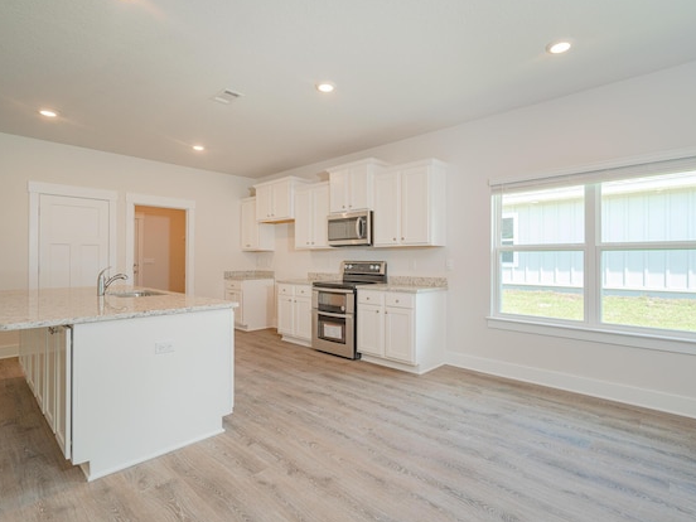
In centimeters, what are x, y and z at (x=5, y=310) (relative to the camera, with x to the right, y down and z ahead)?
(-202, 29, 220)

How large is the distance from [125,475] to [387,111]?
3.56 m

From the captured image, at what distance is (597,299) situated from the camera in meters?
3.19

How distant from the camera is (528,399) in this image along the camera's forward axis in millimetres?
3096

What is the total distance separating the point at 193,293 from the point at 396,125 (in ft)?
13.7

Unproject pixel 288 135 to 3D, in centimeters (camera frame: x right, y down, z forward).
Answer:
(-71, -150, 439)

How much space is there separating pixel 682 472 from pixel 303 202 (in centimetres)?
473

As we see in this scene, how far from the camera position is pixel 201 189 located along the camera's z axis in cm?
614

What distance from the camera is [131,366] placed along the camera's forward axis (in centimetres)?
218

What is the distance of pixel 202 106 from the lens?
3.59m

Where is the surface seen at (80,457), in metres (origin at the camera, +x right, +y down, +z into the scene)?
(-1.44, 1.05, 1.99)

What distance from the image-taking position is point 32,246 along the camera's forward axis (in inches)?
182

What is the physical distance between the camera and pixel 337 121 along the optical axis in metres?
3.95

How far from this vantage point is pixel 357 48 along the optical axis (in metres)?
2.58

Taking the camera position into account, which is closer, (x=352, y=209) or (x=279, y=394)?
(x=279, y=394)

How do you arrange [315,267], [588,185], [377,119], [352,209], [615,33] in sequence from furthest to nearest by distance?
1. [315,267]
2. [352,209]
3. [377,119]
4. [588,185]
5. [615,33]

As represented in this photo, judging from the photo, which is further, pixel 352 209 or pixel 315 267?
pixel 315 267

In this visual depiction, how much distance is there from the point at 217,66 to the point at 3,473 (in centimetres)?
294

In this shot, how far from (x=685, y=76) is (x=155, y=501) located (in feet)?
14.8

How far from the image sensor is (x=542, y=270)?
140 inches

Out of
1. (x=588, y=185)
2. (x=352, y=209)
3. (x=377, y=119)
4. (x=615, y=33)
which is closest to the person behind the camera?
(x=615, y=33)

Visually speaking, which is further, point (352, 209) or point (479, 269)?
point (352, 209)

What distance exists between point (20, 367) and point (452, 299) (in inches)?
189
